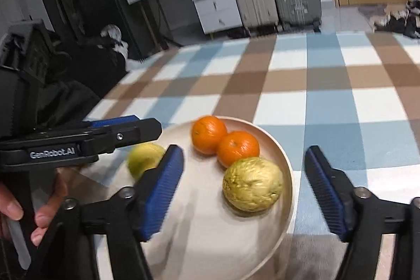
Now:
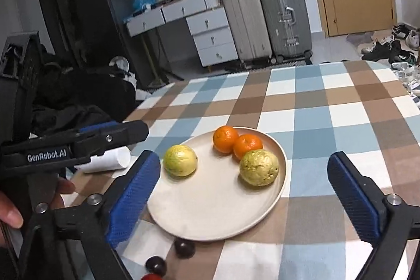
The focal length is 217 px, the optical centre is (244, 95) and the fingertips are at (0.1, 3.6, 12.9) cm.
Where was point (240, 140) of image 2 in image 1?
[227, 141]
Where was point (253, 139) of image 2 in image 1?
[245, 141]
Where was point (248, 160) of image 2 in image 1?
[236, 173]
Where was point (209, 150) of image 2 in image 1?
[189, 148]
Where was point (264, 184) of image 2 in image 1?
[263, 209]
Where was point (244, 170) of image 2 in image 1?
[230, 188]
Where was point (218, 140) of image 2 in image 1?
[198, 137]
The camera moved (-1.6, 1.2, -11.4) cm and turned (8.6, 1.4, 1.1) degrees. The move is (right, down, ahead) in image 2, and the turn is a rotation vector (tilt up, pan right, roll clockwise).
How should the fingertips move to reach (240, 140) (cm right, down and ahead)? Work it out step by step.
Same point in image 1: (227, 141)
Lens distortion: small
Corrected for the turn = (227, 141) rotated by (-8.6, -1.4, -1.1) degrees = (222, 177)
Parallax in y = 177 - 140 = 37 px
Pixels from centre = 177 - 95 = 82 px
Depth = (focal length × move down - pixels from centre × move ahead) / parallax = (217 × 1.2 - 82 × (-11.4)) / 37 = (260.4 - (-934.8)) / 37 = 1195.2 / 37 = 32.3 cm
Right of the camera = (x - centre x) × depth / focal length = (240 - 244) × 32.3 / 217 = -0.6 cm
Down from the camera = (y - centre y) × depth / focal length = (140 - 95) × 32.3 / 217 = 6.7 cm
Offset = (right, down, depth) - fingertips = (-0.6, 6.7, 32.3) - (0.1, 3.6, 12.9) = (-0.7, 3.1, 19.4) cm
Between the fingers? no
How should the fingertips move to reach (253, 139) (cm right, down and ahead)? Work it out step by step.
Same point in image 1: (245, 141)
Lens distortion: small
Corrected for the turn = (245, 141) rotated by (-8.6, -1.4, -1.1) degrees = (241, 176)
Parallax in y = 176 - 139 = 37 px
Pixels from centre = 176 - 95 = 81 px
Depth = (focal length × move down - pixels from centre × move ahead) / parallax = (217 × 1.2 - 81 × (-11.4)) / 37 = (260.4 - (-923.4)) / 37 = 1183.8 / 37 = 32.0 cm
Right of the camera ≈ 1.4 cm
Down from the camera ≈ 6.6 cm
Offset = (right, down, depth) - fingertips = (1.4, 6.6, 32.0) - (0.1, 3.6, 12.9) = (1.3, 3.0, 19.1) cm
Between the fingers? no
